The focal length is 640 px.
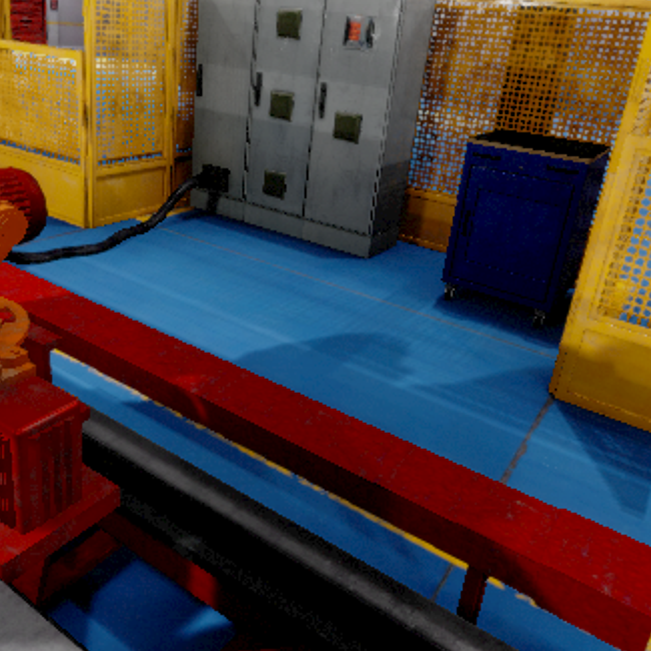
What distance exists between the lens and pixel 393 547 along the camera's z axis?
8.56 feet

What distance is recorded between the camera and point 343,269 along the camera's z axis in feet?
17.5

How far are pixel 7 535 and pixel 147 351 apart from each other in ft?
2.73

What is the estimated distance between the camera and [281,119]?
5.55 metres

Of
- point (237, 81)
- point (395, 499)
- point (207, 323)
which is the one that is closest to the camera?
point (395, 499)

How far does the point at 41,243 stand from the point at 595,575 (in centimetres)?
467

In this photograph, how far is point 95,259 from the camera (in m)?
4.88

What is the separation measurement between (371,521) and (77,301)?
5.18 ft

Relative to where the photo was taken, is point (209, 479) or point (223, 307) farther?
point (223, 307)

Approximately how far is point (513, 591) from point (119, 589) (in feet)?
4.63

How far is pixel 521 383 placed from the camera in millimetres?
3932

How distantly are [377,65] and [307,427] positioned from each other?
3.72 meters

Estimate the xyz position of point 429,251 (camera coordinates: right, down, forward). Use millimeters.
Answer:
(952, -720, 6017)

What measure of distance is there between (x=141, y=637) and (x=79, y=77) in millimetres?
4414

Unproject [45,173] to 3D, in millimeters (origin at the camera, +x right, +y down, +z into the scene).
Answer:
(-2579, -1410, 5591)

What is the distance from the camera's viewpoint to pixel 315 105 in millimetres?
5383

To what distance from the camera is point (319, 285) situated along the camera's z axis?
16.2 ft

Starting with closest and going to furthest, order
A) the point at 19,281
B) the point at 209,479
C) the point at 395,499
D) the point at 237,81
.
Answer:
1. the point at 395,499
2. the point at 209,479
3. the point at 19,281
4. the point at 237,81

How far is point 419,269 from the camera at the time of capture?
5.53 metres

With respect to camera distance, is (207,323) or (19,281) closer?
(19,281)

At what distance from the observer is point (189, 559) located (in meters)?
2.06

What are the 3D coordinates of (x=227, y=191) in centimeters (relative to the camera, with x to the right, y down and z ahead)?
(-97, -134, 613)

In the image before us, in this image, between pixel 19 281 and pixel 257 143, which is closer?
pixel 19 281
